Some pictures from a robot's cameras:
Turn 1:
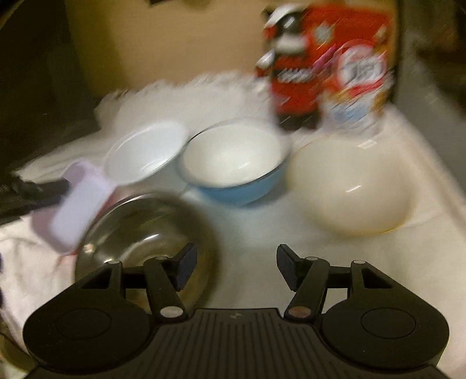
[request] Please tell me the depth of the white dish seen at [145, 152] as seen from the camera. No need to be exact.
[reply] 0.36 meters or so.
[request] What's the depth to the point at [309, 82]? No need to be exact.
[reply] The camera is 0.31 meters from the point at [309, 82].
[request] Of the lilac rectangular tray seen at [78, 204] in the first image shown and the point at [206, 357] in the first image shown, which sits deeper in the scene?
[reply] I think the lilac rectangular tray seen at [78, 204] in the first image shown.
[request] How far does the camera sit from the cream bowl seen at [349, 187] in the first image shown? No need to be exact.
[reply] Estimated at 0.28 meters.
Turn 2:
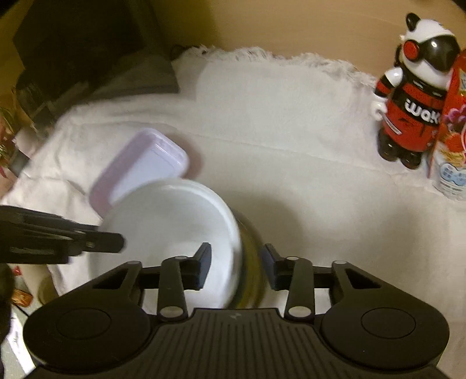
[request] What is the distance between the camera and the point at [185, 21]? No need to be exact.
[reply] Roughly 0.33 meters.
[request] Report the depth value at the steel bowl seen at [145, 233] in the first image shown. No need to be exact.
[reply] The camera is 0.26 meters from the steel bowl seen at [145, 233] in the first image shown.
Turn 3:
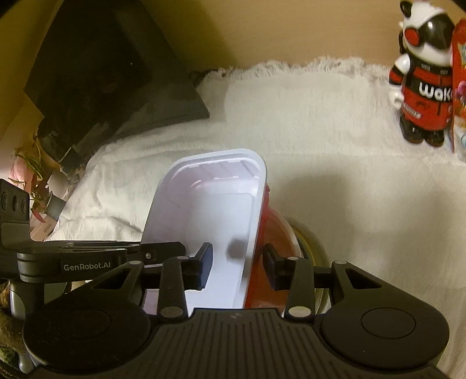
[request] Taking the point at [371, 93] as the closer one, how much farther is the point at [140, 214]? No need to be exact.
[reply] The point at [140, 214] sits 0.13 meters further back.
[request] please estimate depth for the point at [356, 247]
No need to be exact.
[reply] Its depth is about 0.27 meters.
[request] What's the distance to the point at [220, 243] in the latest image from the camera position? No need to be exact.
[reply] 0.16 meters.
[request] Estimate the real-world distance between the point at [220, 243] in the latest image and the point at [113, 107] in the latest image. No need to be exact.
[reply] Roughly 0.46 meters in a straight line.
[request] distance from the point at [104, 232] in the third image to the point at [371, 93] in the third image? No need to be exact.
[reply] I'd say 0.69 meters.
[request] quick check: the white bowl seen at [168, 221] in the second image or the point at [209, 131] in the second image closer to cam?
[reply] The nearer one is the white bowl seen at [168, 221] in the second image.
